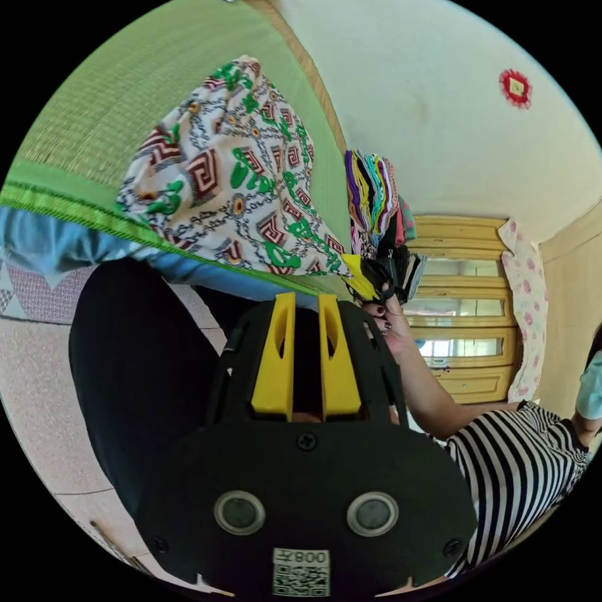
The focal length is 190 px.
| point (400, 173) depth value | 117.9 cm |
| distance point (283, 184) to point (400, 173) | 146.7 cm |
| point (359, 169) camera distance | 92.2 cm |
